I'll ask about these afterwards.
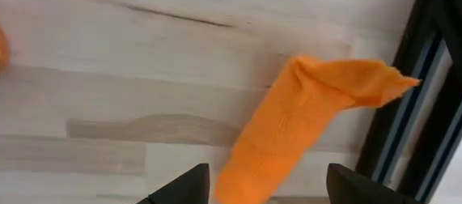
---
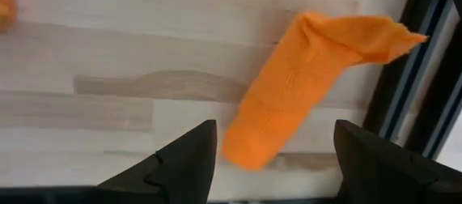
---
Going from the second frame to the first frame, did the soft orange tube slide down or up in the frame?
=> down
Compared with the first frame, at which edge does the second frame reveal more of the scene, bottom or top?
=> bottom
